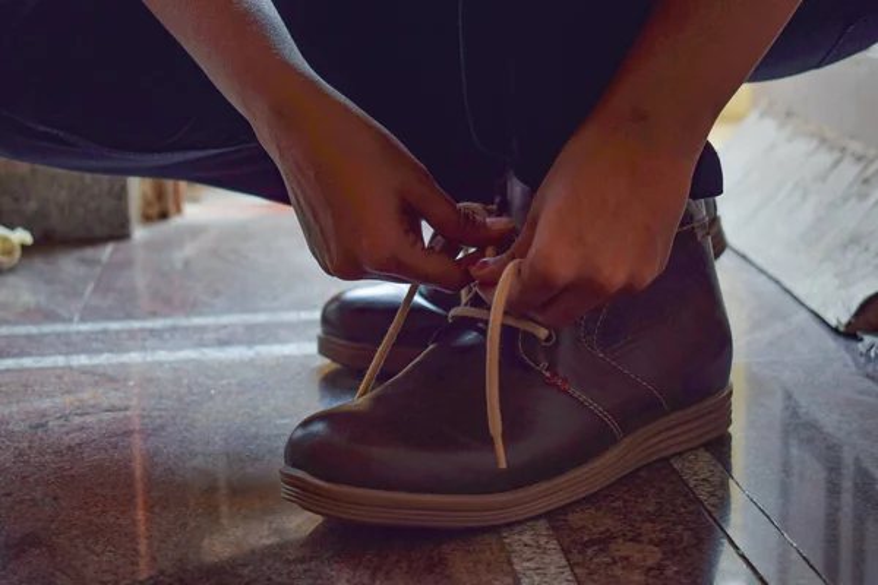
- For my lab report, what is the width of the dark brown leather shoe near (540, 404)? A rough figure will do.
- Approx. 13 cm
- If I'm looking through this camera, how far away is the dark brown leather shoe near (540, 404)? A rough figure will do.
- Approx. 103 cm
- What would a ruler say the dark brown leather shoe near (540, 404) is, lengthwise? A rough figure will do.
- Approx. 29 cm
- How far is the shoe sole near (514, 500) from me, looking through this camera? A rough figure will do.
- Approx. 101 cm
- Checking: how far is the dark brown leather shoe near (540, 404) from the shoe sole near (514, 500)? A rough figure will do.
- Approx. 6 cm
